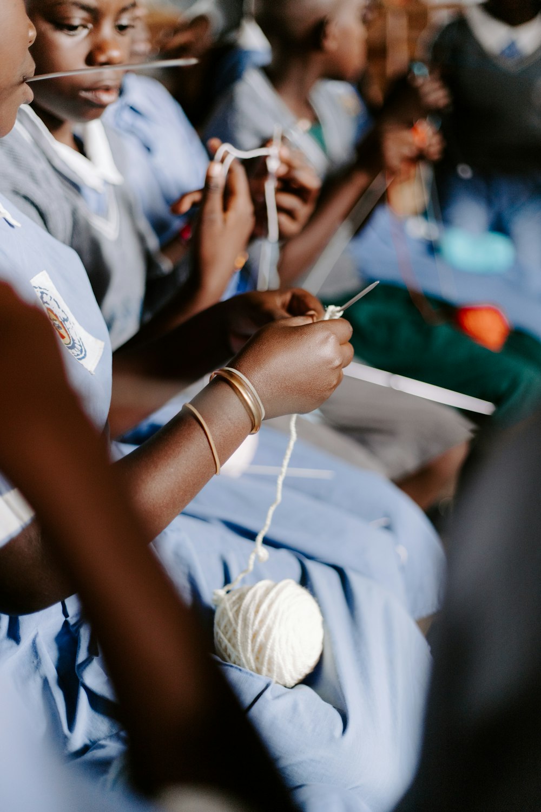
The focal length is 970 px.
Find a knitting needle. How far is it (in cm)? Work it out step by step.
Pixel: (110, 68)
Edge pixels: (26, 79), (198, 60)
Apparent size = √((198 - 26)² + (79 - 60)²) = 173 px
Physical size ≈ 16.4 cm
Depth = focal length × physical size / apparent size = 970 × 16.4 / 173 = 92.0 cm
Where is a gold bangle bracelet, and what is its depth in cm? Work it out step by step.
Pixel: (206, 433)
Edge pixels: (191, 404), (219, 472)
Apparent size = √((219 - 191)² + (472 - 404)²) = 74 px
Physical size ≈ 5.7 cm
Depth = focal length × physical size / apparent size = 970 × 5.7 / 74 = 74.7 cm
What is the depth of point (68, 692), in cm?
80.8
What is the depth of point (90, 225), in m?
0.955
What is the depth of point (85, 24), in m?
0.836
